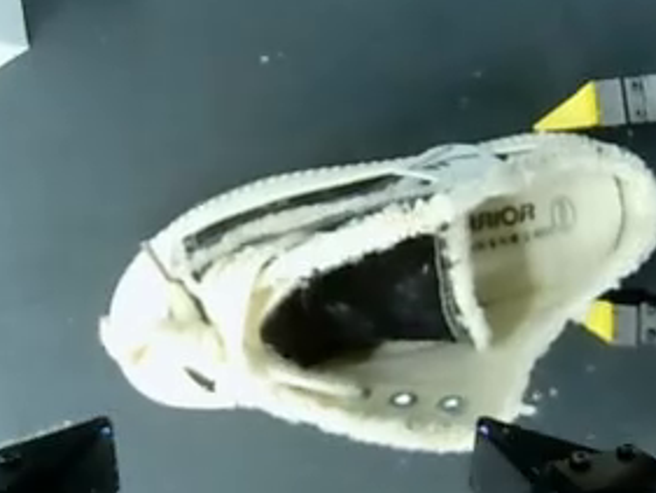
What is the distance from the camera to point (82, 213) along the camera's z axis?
0.26 m

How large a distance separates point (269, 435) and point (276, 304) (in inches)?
4.90

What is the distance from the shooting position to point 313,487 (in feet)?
0.89

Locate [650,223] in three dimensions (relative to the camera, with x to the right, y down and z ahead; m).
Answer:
(0.143, -0.011, 0.185)

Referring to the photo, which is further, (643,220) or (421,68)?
(421,68)

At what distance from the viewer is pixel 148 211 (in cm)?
25.4

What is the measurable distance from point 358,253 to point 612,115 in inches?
5.21

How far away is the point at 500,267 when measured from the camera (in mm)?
221

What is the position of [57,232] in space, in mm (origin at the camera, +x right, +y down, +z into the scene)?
(-160, -9, 261)

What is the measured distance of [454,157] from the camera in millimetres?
190

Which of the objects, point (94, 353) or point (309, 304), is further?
point (94, 353)

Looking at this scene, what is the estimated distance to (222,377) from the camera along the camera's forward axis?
7.03 inches

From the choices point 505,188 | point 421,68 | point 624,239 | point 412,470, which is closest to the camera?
point 505,188

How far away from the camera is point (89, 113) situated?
0.25m

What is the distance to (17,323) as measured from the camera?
0.28 metres

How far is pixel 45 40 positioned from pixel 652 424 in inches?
17.30

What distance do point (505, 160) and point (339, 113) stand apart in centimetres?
9.2
